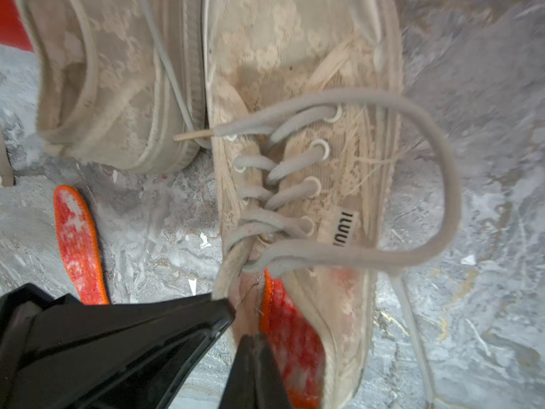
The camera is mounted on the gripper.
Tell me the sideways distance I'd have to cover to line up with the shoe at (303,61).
Right: 2.3cm
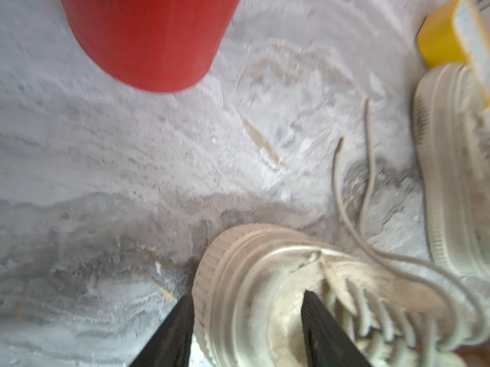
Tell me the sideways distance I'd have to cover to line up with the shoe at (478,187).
Right: 24.6cm
